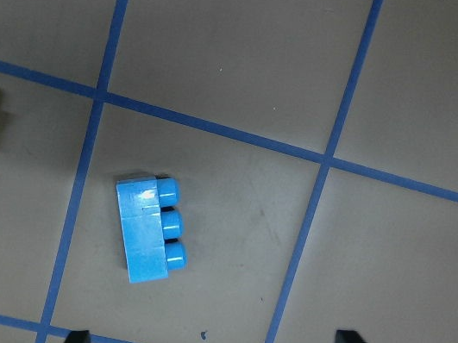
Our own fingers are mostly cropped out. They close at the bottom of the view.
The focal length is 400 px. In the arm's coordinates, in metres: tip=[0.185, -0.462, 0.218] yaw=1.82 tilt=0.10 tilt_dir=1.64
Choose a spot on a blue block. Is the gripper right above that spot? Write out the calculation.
Blue block: at (148, 224)
Spot straight below the gripper: (177, 225)
Gap right in the image ≈ -0.026 m
Gap up in the image ≈ 0.004 m
Image right, in the arm's axes = (cos(yaw), sin(yaw)) = (cos(1.82), sin(1.82)) = (-0.247, 0.969)
Image up, in the arm's axes = (-sin(yaw), cos(yaw)) = (-0.969, -0.247)
Move = gap right * image right + gap up * image up = -0.026 * (-0.247, 0.969) + 0.004 * (-0.969, -0.247) = (0.003, -0.026) m
New position = tip + move = (0.185, -0.462) + (0.003, -0.026) = (0.188, -0.488) m
Length of the move = sqrt(0.003^2 + (-0.026)^2) = 0.026 m
Lined up (within 0.02 m)? 0.026 >= 0.02, so no
